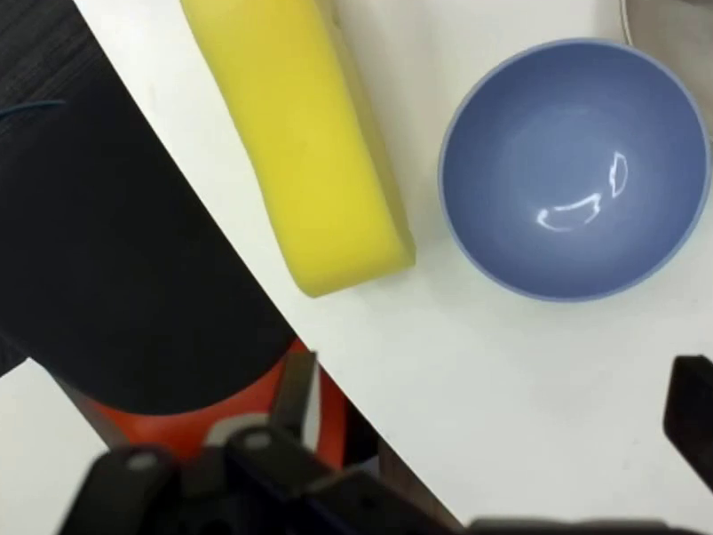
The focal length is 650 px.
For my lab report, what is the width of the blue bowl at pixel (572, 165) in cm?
15.0 cm
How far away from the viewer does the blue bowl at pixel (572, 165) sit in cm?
43.5 cm
